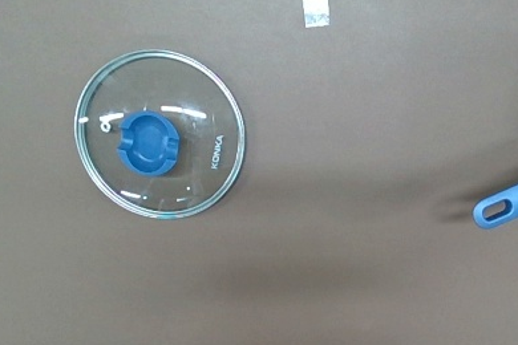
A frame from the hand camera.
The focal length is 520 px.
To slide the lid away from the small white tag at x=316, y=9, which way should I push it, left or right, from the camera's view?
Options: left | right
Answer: left
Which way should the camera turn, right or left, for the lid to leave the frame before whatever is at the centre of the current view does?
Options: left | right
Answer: right
